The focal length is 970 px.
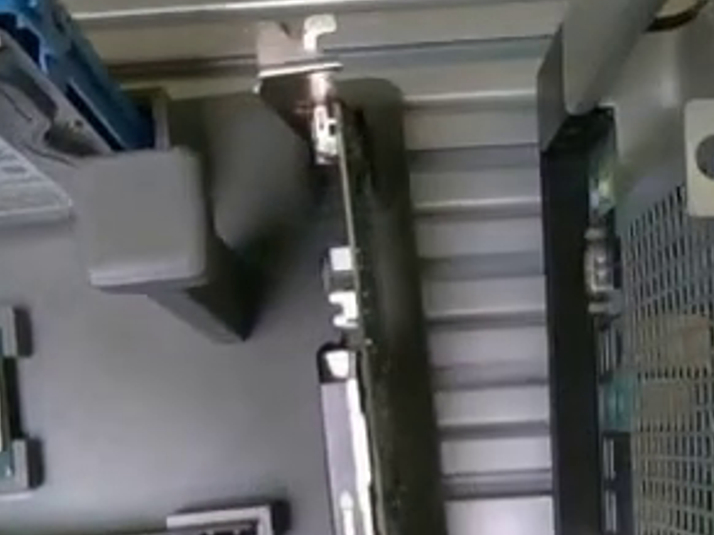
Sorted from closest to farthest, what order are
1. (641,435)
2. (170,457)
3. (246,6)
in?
1. (641,435)
2. (170,457)
3. (246,6)

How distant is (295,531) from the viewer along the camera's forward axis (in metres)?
0.333

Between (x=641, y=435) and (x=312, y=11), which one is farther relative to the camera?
(x=312, y=11)

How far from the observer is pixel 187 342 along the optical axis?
34.7 cm

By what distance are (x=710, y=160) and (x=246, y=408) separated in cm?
19.4

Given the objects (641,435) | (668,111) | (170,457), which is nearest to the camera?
(668,111)

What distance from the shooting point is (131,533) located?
0.333 metres

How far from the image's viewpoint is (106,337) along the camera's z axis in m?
0.348

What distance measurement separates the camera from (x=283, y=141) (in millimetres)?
359

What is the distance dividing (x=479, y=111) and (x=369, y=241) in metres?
0.091

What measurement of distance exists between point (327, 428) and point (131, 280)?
0.259ft

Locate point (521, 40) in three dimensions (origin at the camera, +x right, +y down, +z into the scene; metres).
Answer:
(0.060, -0.081, 0.367)

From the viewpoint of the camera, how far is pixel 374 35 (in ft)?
1.219

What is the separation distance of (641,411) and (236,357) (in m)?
0.143

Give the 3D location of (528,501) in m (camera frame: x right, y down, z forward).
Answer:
(0.061, 0.084, 0.338)

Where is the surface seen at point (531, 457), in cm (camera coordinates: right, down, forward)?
(6.2, 6.8, 34.1)

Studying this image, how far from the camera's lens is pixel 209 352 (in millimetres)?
346

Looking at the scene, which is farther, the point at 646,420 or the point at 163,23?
the point at 163,23

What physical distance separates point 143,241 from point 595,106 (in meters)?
0.156

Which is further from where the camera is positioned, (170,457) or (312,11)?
(312,11)

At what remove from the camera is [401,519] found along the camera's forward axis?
0.299m

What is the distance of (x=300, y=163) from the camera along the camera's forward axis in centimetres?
35.8

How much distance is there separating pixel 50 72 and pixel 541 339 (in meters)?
0.192
